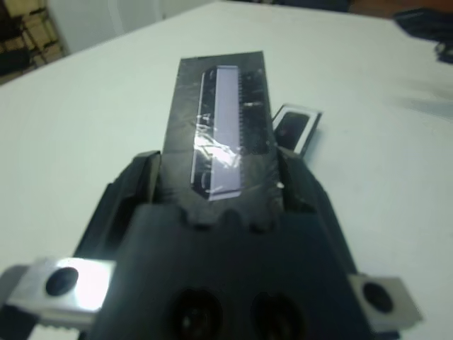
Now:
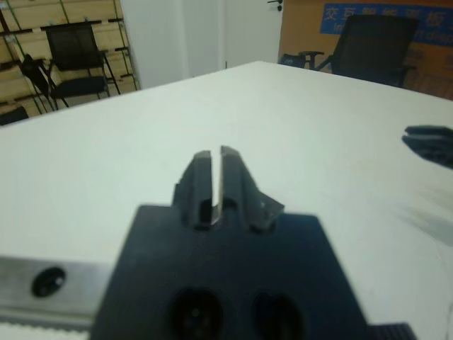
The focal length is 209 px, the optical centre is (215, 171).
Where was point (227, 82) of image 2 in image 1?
[198, 23]
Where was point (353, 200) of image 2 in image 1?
[366, 101]
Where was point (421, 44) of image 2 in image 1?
out of view
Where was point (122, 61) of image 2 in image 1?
[42, 26]
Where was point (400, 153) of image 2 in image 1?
[383, 62]
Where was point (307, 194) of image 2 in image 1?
[329, 103]
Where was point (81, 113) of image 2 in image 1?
[49, 75]
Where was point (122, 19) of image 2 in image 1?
out of view
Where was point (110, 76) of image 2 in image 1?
[32, 46]
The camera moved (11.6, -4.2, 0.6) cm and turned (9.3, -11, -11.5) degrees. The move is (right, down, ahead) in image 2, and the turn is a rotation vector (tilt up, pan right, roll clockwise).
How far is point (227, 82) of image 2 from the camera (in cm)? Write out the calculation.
In image 1: (198, 23)
Lens distortion: small
With the camera's turn undone = (198, 23) rotated by (-9.3, 11, 11.5) degrees = (262, 71)
Shift in x = 262 - 227 = 35 px
Pixels from centre = 262 - 215 = 47 px
Depth = (focal length * move right - pixels from centre * move ahead) / shift = (209 * 11.6 - 47 * 0.6) / 35 = (2424.4 - 28.2) / 35 = 2396.2 / 35 = 68.5 cm
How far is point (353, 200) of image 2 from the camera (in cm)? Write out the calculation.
In image 1: (366, 101)
Lens distortion: small
With the camera's turn undone = (366, 101) rotated by (-9.3, 11, 11.5) degrees = (441, 168)
Shift in x = 441 - 353 = 88 px
Pixels from centre = 441 - 215 = 226 px
Depth = (focal length * move right - pixels from centre * move ahead) / shift = (209 * 11.6 - 226 * 0.6) / 88 = (2424.4 - 135.6) / 88 = 2288.8 / 88 = 26.0 cm
